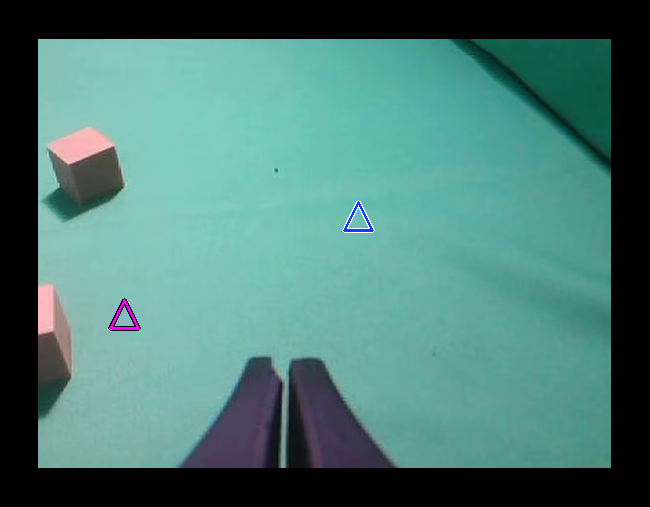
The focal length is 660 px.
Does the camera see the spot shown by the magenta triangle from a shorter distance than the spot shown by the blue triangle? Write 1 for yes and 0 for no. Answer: 1
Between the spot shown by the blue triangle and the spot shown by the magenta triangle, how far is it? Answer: 137 millimeters
